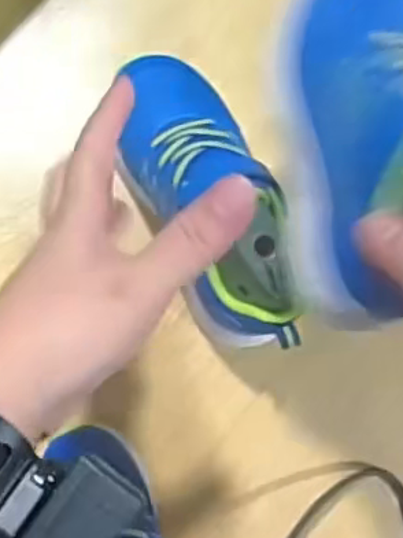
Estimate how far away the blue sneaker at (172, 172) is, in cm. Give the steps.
Edge pixels: (136, 58), (287, 347)
True size parallel to the image plane ≈ 19.5 cm
Size in pixels = √((287 - 136)² + (347 - 58)²) = 326 px
Focal length ≈ 770 px
Distance from the camera = focal length · true size / size in pixels = 770 · 19.5 / 326 = 46.1 cm
